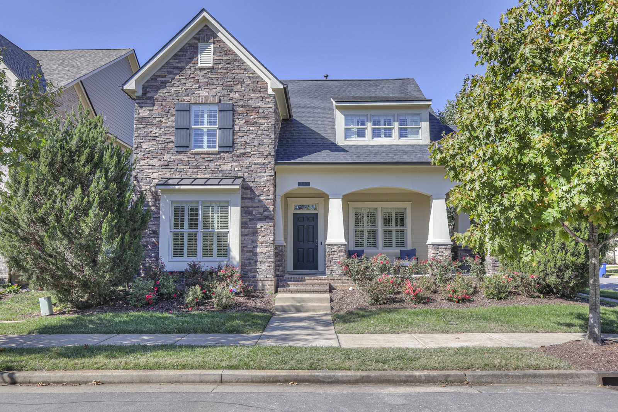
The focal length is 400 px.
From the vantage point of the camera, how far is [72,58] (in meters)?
18.7

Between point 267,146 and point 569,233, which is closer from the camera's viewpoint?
point 569,233

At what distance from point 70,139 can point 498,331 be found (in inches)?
429

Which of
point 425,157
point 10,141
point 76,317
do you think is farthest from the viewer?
point 425,157

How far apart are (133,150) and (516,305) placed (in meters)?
11.8

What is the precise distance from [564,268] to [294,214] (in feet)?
28.1

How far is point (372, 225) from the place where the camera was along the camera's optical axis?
15.0 m

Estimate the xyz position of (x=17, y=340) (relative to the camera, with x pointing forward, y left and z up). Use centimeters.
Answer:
(734, 540, -249)

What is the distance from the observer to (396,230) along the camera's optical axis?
1497cm

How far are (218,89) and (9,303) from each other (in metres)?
8.38

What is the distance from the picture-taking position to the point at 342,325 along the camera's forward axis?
840 centimetres

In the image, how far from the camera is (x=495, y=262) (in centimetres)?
1226

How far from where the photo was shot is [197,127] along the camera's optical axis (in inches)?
488

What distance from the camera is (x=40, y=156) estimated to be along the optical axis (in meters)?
9.53

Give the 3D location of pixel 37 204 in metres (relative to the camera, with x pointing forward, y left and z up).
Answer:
(9.58, 6.57, 0.03)

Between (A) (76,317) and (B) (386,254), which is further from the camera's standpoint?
(B) (386,254)

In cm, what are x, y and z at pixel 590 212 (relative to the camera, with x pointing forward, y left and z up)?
(582, -414, -10)

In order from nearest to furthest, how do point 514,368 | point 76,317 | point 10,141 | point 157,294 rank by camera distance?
point 514,368 < point 10,141 < point 76,317 < point 157,294

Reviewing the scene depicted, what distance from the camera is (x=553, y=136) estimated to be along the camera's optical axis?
573cm

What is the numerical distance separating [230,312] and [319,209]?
20.3 feet

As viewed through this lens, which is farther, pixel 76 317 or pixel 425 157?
pixel 425 157

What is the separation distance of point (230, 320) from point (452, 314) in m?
5.12

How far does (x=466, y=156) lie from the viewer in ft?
22.9
